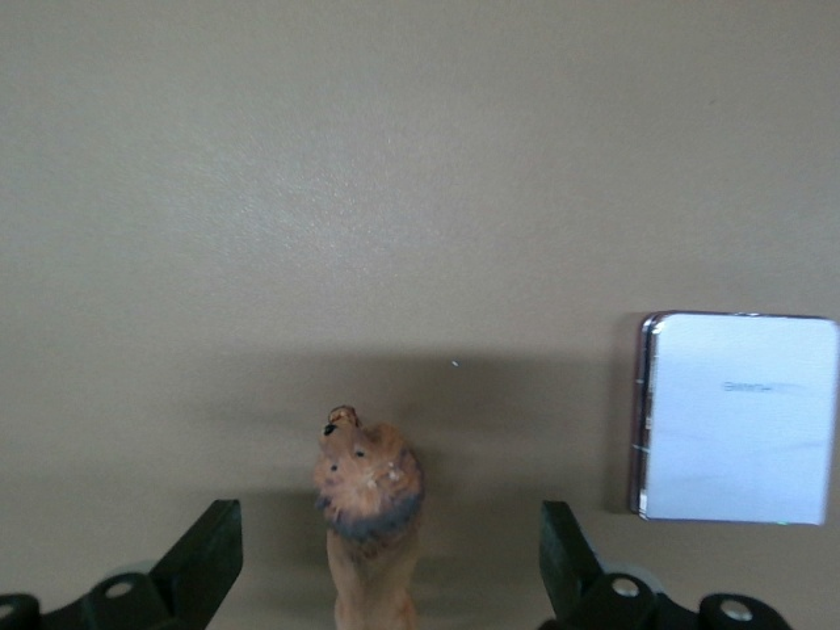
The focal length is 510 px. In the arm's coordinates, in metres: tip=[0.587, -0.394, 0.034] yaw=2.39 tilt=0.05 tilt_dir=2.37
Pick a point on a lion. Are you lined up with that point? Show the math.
Lion: pixel (370, 504)
Where the gripper would land: (392, 513)
Error right in the picture ≈ -0.005 m
Error up in the picture ≈ 0.010 m
Picture right, in the arm's axes = (cos(yaw), sin(yaw)) = (cos(2.39), sin(2.39)) = (-0.731, 0.683)
Picture up, in the arm's axes = (-sin(yaw), cos(yaw)) = (-0.683, -0.731)
Move = error right * picture right + error up * picture up = -0.005 * (-0.731, 0.683) + 0.010 * (-0.683, -0.731) = (-0.003, -0.011) m
New position = tip + move = (0.587, -0.394) + (-0.003, -0.011) = (0.584, -0.405) m
Distance to move = sqrt((-0.003)^2 + (-0.011)^2) = 0.011 m
Lined up (within 0.02 m)? 0.011 < 0.02, so yes
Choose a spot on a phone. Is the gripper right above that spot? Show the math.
Phone: pixel (735, 418)
Where the gripper would land: (392, 513)
Error right in the picture ≈ 0.136 m
Error up in the picture ≈ 0.017 m
Picture right, in the arm's axes = (cos(yaw), sin(yaw)) = (cos(2.39), sin(2.39)) = (-0.731, 0.683)
Picture up, in the arm's axes = (-sin(yaw), cos(yaw)) = (-0.683, -0.731)
Move = error right * picture right + error up * picture up = 0.136 * (-0.731, 0.683) + 0.017 * (-0.683, -0.731) = (-0.111, 0.080) m
New position = tip + move = (0.587, -0.394) + (-0.111, 0.080) = (0.476, -0.314) m
Distance to move = sqrt((-0.111)^2 + 0.080^2) = 0.137 m
Lined up (within 0.02 m)? 0.137 >= 0.02, so no
